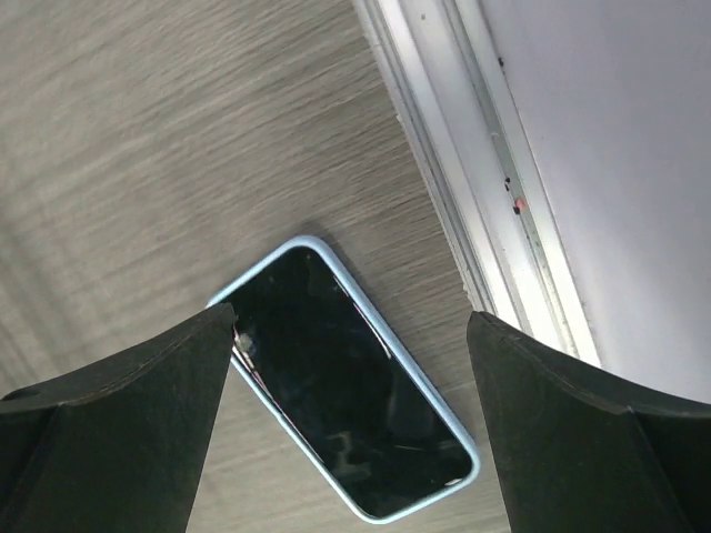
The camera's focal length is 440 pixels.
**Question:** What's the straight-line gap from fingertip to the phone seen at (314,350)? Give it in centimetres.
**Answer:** Around 7.4cm.

